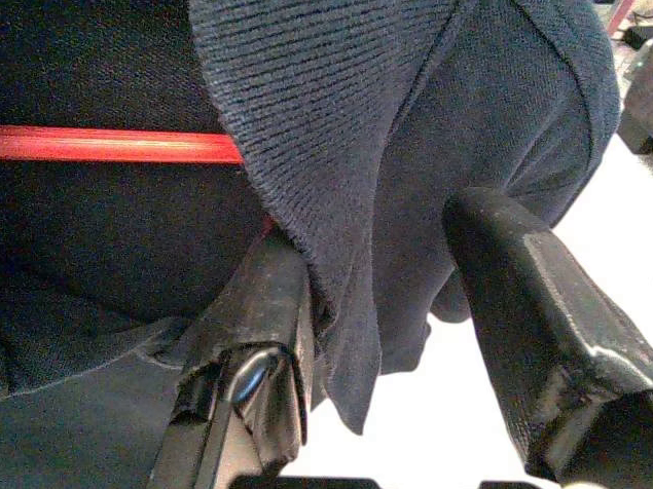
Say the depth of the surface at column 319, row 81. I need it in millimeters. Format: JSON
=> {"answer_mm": 69}
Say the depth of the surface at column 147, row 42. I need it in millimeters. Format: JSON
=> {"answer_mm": 97}
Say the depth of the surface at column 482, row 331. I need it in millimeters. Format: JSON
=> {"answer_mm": 77}
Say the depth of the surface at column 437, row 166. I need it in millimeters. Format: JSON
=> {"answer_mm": 128}
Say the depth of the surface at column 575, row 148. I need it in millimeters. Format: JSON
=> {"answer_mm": 134}
